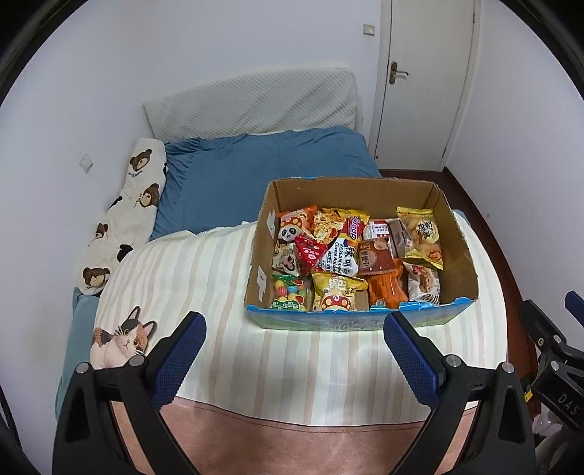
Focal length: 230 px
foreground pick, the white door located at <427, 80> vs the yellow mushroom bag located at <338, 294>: yellow mushroom bag
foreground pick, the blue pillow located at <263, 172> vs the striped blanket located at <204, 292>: striped blanket
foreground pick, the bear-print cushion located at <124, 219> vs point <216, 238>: point <216, 238>
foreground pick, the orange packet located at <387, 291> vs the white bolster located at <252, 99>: orange packet
